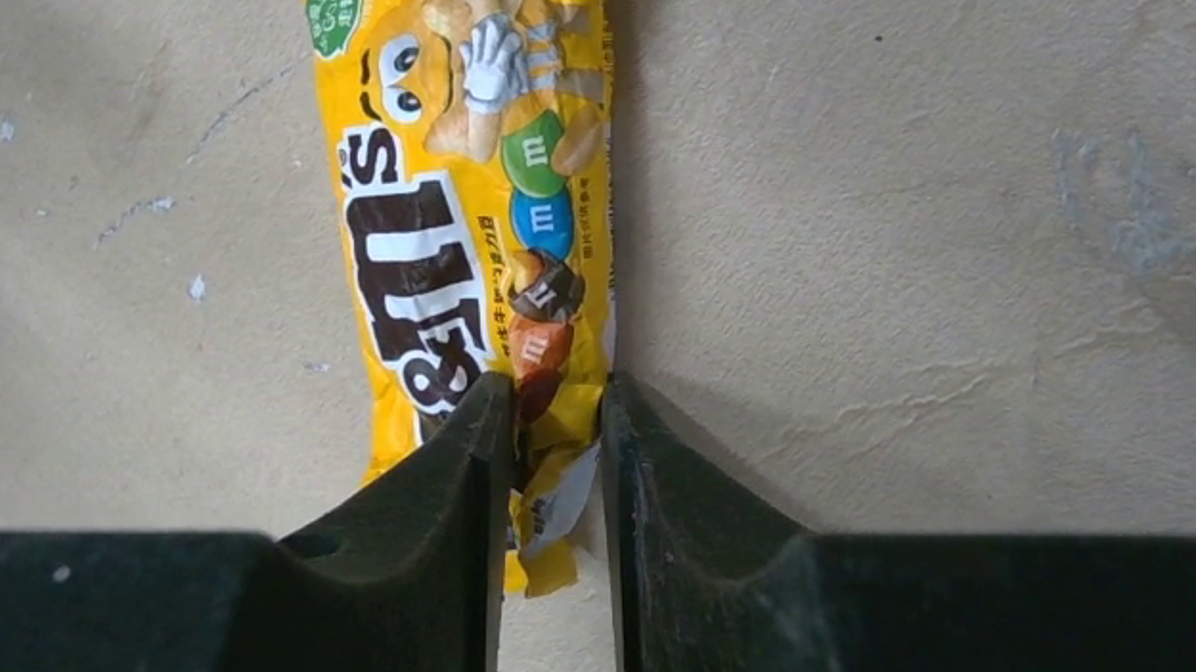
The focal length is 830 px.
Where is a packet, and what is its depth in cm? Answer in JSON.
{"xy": [458, 25], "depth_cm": 13.1}
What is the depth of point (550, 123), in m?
0.131
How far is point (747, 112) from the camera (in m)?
0.138
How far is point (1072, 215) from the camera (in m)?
0.122
